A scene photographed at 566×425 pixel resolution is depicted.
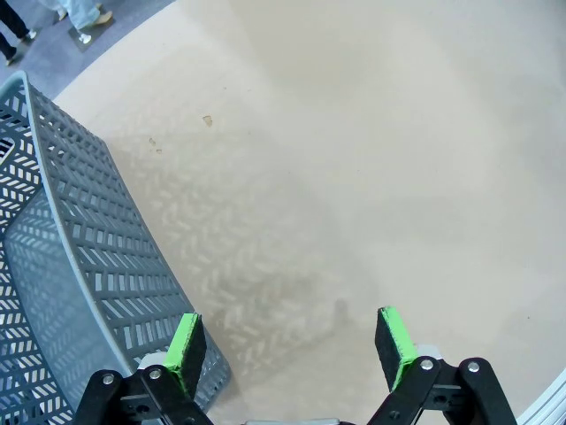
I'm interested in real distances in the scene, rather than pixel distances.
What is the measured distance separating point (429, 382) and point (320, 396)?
0.174m

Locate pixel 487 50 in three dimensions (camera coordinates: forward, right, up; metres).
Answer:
(0.257, 0.219, 0.175)

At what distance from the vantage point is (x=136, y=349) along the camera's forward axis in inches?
5.78

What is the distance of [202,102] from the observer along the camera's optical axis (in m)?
0.286

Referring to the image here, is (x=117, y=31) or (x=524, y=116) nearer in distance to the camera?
(x=524, y=116)

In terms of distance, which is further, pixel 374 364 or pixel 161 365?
pixel 374 364

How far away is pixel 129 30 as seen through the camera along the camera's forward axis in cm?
146.1

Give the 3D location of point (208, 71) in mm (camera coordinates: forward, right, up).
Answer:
(292, -73, 143)

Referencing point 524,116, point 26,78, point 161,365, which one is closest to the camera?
point 161,365

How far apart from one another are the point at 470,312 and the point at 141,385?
0.798 feet

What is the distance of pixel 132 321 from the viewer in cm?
16.1

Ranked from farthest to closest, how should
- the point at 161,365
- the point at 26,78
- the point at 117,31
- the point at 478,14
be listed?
1. the point at 117,31
2. the point at 478,14
3. the point at 26,78
4. the point at 161,365

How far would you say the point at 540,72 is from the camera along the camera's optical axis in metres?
0.245

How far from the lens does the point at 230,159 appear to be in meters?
0.272

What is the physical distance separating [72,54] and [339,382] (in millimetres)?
2181

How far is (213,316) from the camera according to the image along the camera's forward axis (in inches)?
9.90

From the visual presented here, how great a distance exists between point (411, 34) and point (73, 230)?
0.336 m

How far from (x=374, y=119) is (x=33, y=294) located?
40.1 centimetres

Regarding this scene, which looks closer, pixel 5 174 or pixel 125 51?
pixel 5 174

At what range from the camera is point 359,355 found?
0.757 ft

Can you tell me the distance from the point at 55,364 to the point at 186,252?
212 mm

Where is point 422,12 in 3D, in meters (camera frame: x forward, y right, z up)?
(0.273, 0.152, 0.218)

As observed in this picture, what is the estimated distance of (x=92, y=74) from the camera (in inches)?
12.58
